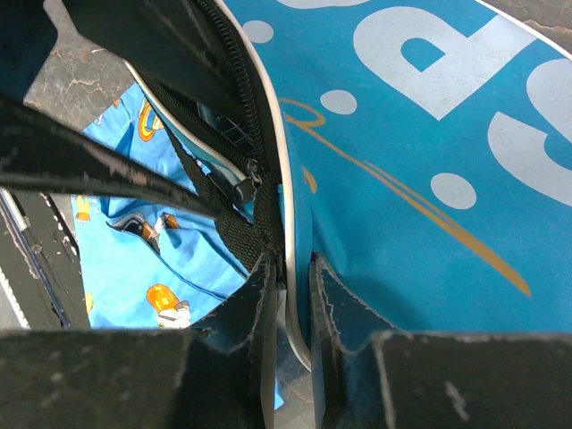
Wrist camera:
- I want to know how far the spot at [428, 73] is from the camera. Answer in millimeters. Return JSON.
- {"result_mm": 210}
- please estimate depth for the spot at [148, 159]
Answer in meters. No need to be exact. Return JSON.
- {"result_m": 0.35}
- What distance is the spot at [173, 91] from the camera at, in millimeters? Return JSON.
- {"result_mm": 159}
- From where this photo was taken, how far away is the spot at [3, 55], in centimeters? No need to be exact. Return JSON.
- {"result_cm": 12}
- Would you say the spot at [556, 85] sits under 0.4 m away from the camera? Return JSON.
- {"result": true}
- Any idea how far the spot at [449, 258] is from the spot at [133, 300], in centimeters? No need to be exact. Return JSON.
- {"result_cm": 29}
